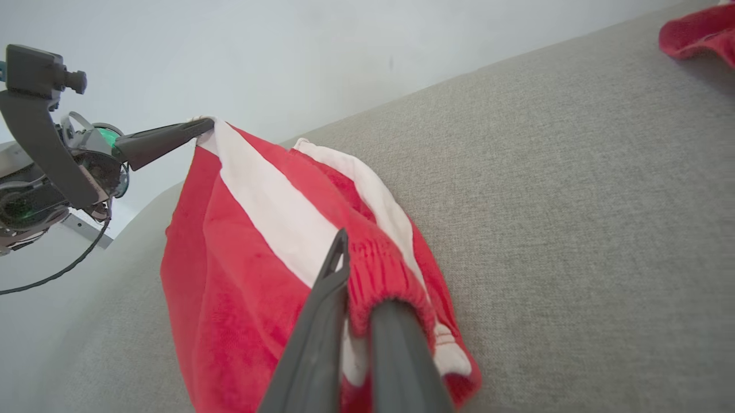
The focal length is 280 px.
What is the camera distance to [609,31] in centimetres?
24.1

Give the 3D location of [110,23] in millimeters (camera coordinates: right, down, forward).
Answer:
(-499, -399, 514)

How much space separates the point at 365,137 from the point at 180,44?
0.49m

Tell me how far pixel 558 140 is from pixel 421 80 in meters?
0.36

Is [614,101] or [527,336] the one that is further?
[614,101]

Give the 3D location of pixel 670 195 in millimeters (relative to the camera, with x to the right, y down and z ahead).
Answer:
(139, -15, 123)

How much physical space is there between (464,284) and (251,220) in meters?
0.15

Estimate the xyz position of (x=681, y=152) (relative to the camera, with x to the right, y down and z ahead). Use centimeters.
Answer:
(15.6, -3.8, 13.2)

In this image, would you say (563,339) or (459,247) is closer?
(563,339)

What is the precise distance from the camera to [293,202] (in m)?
0.19

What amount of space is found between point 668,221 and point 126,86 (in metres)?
0.90

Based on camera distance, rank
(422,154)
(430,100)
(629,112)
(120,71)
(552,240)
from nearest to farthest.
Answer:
(552,240), (629,112), (422,154), (430,100), (120,71)

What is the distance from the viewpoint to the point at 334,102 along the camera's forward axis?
1.759ft

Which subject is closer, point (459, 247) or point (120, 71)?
point (459, 247)

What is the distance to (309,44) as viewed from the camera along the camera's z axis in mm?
471

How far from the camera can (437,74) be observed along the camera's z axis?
460 millimetres

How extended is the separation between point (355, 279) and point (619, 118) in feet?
0.63

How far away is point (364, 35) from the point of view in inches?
17.47

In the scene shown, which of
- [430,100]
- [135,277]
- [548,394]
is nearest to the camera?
[548,394]

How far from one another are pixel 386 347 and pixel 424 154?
18.7cm

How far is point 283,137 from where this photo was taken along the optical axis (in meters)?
0.62

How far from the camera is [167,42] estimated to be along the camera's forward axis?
1.708 ft

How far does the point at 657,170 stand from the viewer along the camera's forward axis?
13.2 centimetres
